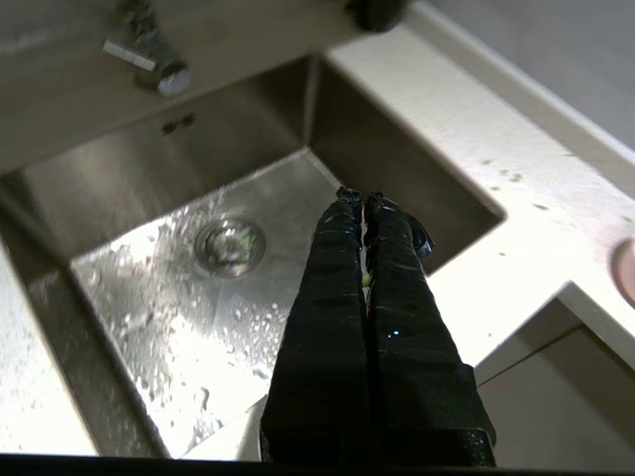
How far from the camera would you say the sink near (112, 198) is, in inches? Round it. Just the number. -> 25
What's the z-distance of the surface at (591, 283) from the camera, in inches? Round it. Just the number. -> 19
What's the z-distance of the faucet near (147, 56) from the camera, in inches? Round it. Just the number. -> 20
How far into the scene is the surface at (147, 295), counting from the camera, in inches? Round it. Just the number. -> 26
The surface at (591, 283) is how far from the sink near (112, 198), in inches? Round it. Just the number. -> 25
